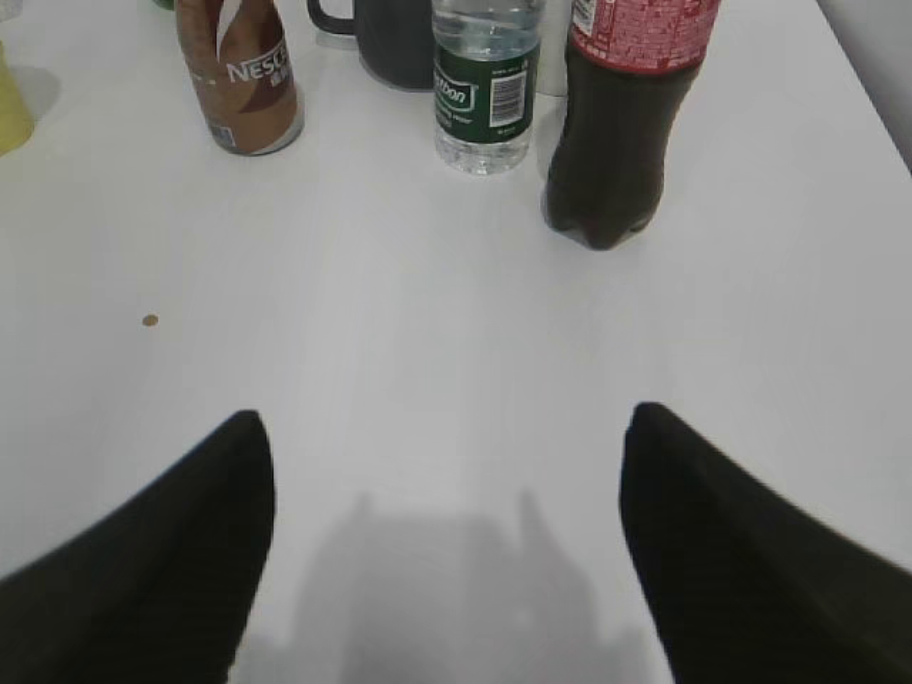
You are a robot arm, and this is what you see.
Prompt: Under 0.5 m from my fingertips to the cola bottle seen at 627,114?
Response: Yes.

